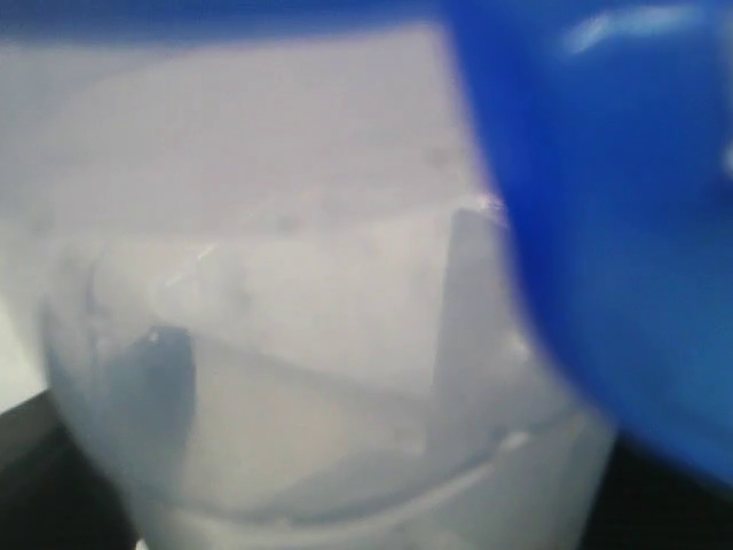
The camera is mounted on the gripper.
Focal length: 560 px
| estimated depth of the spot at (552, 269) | 24.6 centimeters |
